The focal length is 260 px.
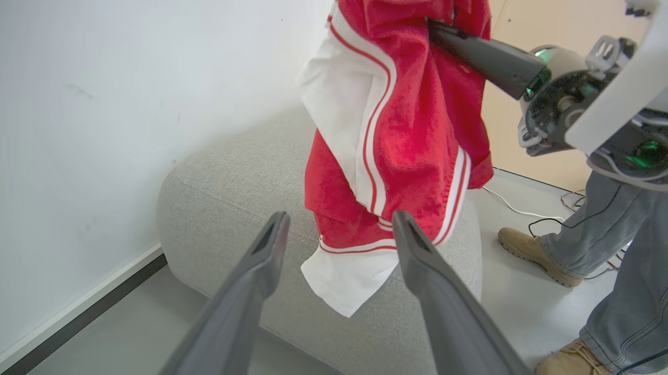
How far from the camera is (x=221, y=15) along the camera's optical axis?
21.32 inches

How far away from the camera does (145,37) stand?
0.424 meters

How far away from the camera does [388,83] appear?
0.530 ft

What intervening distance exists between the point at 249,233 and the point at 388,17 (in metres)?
0.316

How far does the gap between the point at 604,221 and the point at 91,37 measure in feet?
3.751

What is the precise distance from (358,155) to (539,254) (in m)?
0.972

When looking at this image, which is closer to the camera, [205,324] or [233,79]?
[205,324]

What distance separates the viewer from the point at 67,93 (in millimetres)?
354

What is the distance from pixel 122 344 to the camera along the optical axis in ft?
1.583

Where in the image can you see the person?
(644,271)

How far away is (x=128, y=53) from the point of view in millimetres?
410

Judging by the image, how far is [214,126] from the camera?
642 mm

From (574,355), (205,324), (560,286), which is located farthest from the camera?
(560,286)

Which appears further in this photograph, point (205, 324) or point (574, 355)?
point (574, 355)

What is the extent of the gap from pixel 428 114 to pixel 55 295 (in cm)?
66.2

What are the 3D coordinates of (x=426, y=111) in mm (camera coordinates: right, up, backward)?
(60, 57, -164)

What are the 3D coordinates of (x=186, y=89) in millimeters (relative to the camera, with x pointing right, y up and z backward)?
(-314, 233, -533)

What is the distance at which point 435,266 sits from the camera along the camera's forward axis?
77 millimetres
